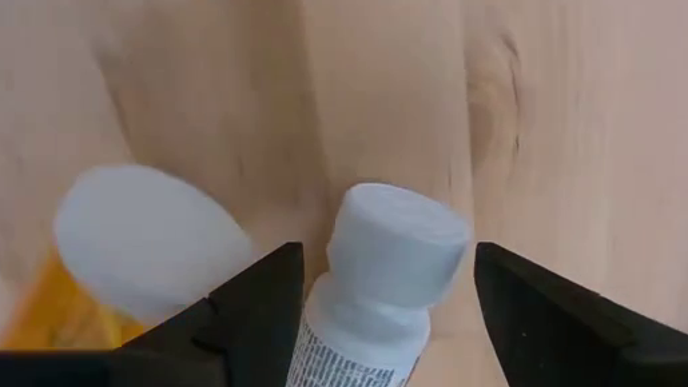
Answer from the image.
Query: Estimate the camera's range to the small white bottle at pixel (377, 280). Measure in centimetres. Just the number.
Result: 10.1
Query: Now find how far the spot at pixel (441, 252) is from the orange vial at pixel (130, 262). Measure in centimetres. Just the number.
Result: 6.8
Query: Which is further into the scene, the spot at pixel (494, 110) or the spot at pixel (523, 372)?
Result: spot at pixel (494, 110)
